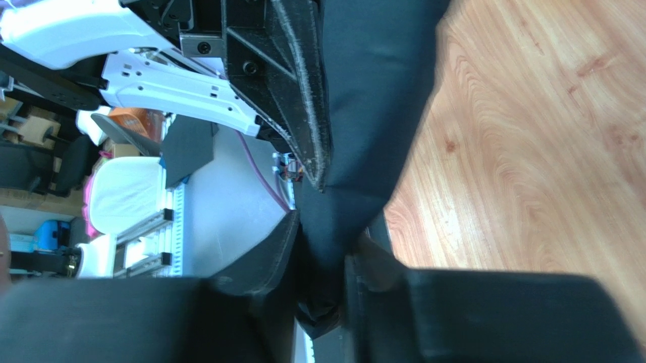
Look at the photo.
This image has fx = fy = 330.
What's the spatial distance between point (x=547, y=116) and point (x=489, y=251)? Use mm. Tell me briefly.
distance from point (x=547, y=116) to point (x=489, y=251) is roughly 171 mm
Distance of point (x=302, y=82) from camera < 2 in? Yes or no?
No
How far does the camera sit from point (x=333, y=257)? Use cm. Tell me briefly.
Seen from the camera, point (x=333, y=257) lies at a depth of 10.9 cm.
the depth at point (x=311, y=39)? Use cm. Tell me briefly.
Measured from the camera, point (x=311, y=39) is 10.0 cm away.
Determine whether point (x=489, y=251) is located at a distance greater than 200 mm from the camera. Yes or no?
Yes
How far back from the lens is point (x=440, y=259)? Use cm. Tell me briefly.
Seen from the camera, point (x=440, y=259) lies at a depth of 40.5 cm.
